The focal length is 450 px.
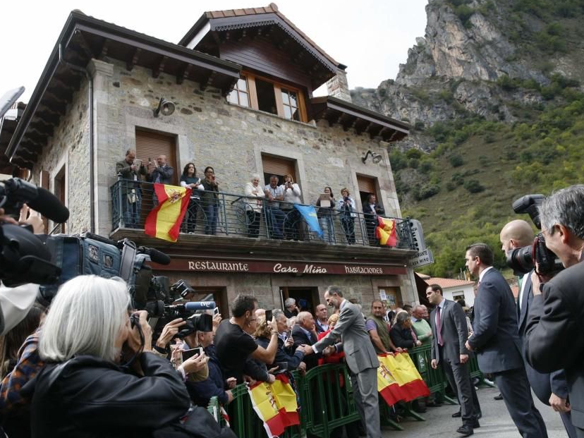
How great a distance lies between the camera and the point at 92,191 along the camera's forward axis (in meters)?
8.72

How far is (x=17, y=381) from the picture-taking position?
6.50ft

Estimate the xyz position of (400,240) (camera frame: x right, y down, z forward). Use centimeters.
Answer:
(329, 64, 1373)

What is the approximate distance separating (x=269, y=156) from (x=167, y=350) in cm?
920

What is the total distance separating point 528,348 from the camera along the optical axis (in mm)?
2294

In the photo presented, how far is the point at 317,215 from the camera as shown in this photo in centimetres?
1178

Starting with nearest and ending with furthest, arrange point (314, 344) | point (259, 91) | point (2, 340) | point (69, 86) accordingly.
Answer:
point (2, 340) → point (314, 344) → point (69, 86) → point (259, 91)

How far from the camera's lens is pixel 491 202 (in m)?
63.9

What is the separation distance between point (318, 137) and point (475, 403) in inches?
336

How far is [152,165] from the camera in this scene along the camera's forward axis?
9332mm

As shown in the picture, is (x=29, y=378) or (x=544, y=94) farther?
(x=544, y=94)

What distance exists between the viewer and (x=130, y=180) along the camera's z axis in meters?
8.56

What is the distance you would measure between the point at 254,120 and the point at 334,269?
173 inches

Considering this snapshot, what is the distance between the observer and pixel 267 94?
13.0 meters

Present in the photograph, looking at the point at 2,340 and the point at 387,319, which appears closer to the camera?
the point at 2,340

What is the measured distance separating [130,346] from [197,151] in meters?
8.78

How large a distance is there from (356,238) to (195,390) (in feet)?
32.0

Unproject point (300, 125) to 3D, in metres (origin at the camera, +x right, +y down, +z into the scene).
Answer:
(0.22, -2.66, 12.81)

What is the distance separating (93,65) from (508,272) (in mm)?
53634

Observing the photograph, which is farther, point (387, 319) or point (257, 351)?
point (387, 319)

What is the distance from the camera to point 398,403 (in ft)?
23.6

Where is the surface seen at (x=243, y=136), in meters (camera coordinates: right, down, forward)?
(-1.23, -2.10, 11.33)

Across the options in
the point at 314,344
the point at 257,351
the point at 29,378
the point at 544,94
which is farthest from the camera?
the point at 544,94
